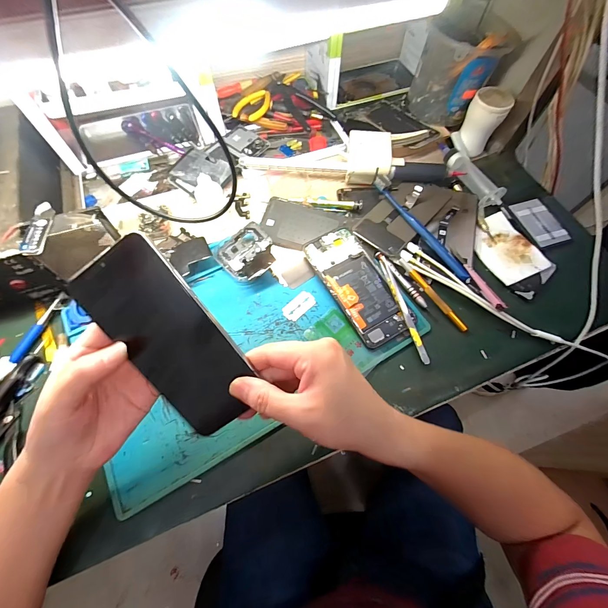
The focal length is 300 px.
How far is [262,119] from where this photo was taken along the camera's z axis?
0.492m

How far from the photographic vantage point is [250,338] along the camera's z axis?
35.7 cm

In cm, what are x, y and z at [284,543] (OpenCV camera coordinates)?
(-3.1, 37.2, 46.6)

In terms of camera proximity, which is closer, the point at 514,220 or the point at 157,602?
the point at 514,220

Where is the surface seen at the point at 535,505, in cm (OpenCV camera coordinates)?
(19.5, 17.0, 25.2)

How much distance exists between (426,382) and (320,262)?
193 millimetres

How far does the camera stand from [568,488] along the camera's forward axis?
32.20 inches

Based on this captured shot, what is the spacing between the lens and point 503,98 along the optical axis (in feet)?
1.410

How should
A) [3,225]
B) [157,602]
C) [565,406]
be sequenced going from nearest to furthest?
1. [3,225]
2. [157,602]
3. [565,406]

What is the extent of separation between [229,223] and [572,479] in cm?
107.1

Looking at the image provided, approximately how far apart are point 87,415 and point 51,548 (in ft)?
0.407

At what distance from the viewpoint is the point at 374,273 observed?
0.383m

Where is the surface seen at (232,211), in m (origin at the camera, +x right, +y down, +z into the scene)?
(-0.105, -0.138, 0.444)

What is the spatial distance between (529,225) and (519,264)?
0.261 ft

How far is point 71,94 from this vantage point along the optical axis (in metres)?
0.391

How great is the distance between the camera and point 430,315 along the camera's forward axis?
0.371 metres

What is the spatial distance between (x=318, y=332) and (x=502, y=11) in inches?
21.83

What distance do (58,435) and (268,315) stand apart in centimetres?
22.0

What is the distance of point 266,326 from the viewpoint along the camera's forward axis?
36.5cm

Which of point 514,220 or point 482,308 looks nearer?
point 482,308

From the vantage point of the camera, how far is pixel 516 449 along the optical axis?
137.0 centimetres

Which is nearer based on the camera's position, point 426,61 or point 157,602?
point 426,61

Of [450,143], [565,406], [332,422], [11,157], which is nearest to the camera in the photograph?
[332,422]
